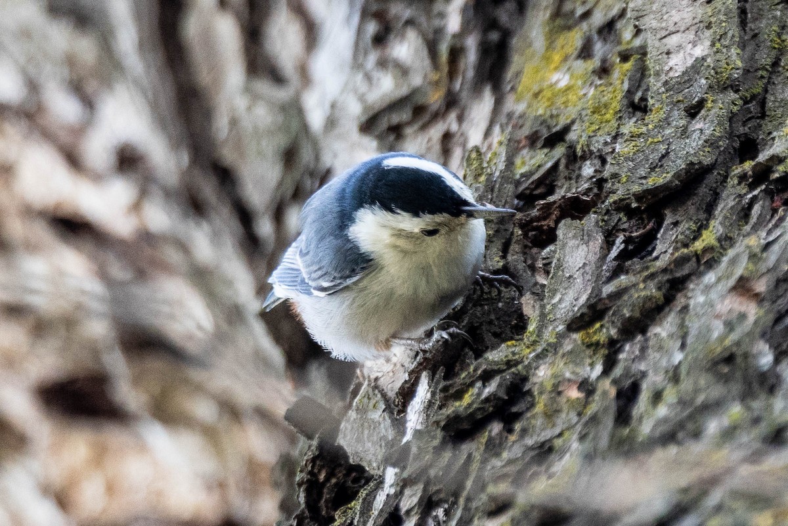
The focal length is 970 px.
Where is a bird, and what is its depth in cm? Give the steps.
Location: (383, 256)
Edge pixels: (303, 322), (465, 185)
Size in the image = √((465 − 303)² + (322 − 185)²) = 212 px
True size ≈ 6.6 cm
Depth = focal length × true size ÷ size in the image = 970 × 6.6 ÷ 212 = 30.2 cm
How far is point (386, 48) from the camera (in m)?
0.366
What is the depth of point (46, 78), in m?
0.440
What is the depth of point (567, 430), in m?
0.213
